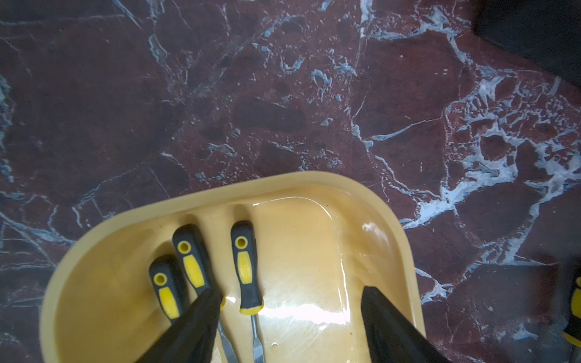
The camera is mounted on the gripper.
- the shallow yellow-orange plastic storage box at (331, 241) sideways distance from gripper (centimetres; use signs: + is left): -3
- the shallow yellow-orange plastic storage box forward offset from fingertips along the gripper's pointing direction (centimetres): 6
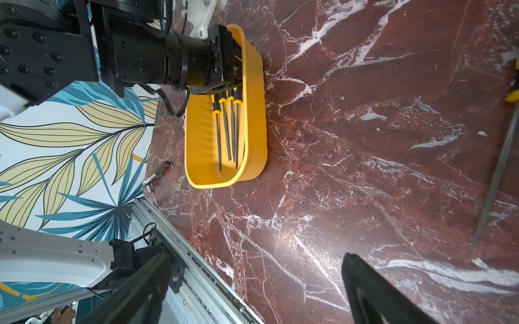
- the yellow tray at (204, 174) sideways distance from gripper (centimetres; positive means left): 10
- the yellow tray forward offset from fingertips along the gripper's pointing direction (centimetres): 25
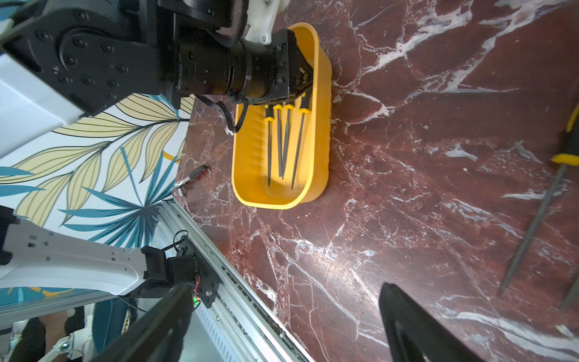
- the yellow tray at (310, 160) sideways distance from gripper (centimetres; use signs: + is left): -3
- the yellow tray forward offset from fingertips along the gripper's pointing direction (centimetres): 17
